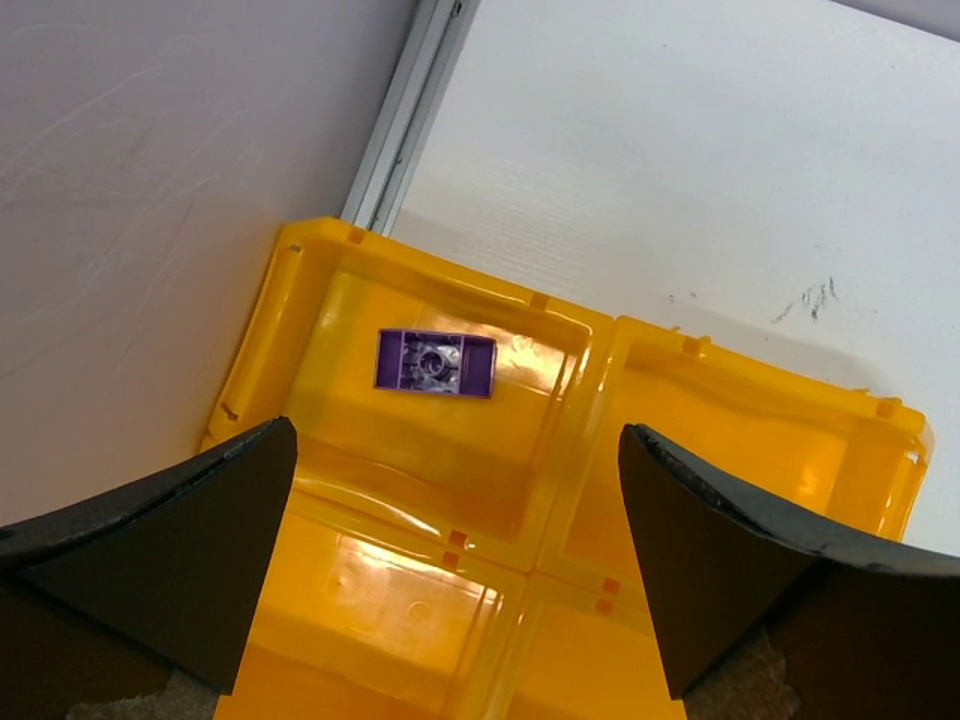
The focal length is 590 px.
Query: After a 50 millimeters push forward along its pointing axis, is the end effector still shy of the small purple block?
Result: Yes.
